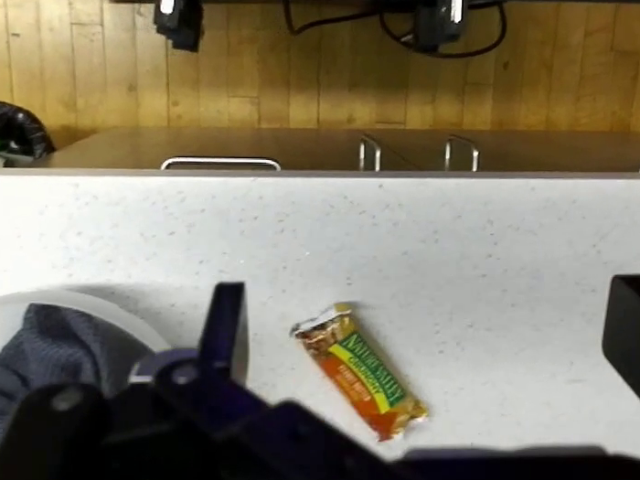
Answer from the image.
(1) At what distance from the camera does pixel <602, 113> appear in mm? Roughly is fine. Reply in plain English.
Solution: 1431mm, roughly.
(2) Estimate the camera's range to pixel <321, 224>. In mm, please. Roughly is fine. Reply in plain English.
Solution: Approximately 481mm.
(3) Based on this photo, what's the distance between the towel at <48, 351> and pixel <334, 378> in mm? Roughly is fine. Reply in plain English. Don't guess: give "unknown" if it isn't shown.
Solution: I'd say 197mm.
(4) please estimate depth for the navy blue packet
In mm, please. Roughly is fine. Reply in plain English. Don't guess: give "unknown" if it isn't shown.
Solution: unknown
